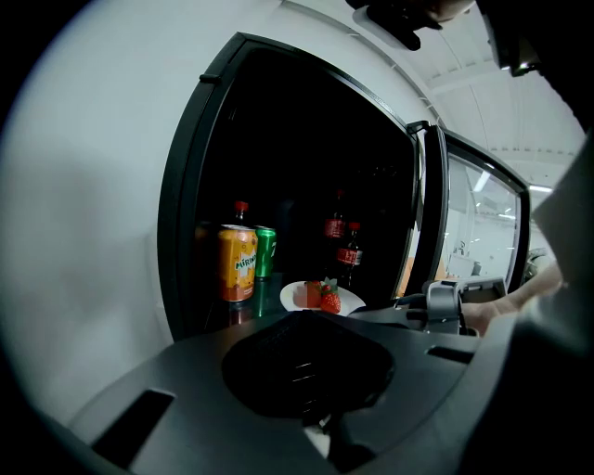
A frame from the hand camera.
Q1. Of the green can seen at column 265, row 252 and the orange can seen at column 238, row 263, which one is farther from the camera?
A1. The green can is more distant.

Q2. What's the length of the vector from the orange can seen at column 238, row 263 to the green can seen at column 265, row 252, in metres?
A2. Just about 0.112 m.

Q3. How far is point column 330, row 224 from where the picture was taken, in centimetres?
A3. About 33.2 cm from the camera.

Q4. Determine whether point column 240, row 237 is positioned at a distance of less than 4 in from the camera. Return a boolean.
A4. false

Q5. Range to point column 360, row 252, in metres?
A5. 0.286 m, roughly.

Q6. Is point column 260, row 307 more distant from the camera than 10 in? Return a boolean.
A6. false

